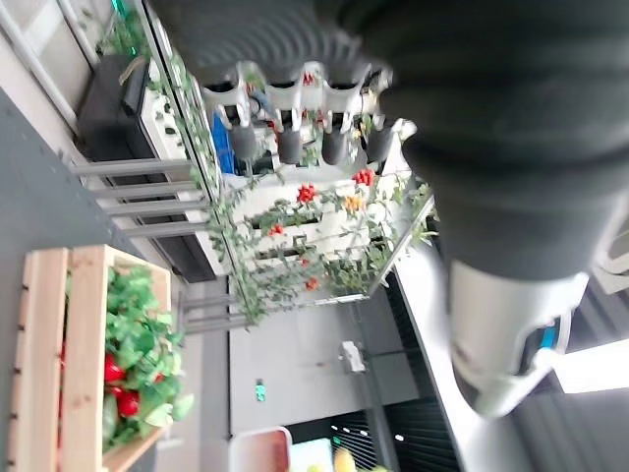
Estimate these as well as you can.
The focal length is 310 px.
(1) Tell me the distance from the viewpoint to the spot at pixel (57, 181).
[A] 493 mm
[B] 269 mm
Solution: [A]
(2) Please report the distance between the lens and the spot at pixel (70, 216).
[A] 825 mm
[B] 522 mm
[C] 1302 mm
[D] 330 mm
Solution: [B]
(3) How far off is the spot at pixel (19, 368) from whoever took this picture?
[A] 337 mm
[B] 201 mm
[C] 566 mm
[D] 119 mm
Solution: [A]
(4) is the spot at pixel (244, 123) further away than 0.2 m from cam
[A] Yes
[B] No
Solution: [B]
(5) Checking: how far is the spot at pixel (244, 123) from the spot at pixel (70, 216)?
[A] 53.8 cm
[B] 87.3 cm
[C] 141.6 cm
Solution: [A]
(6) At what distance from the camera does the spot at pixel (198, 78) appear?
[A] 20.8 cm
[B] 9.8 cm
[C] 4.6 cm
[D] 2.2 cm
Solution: [B]
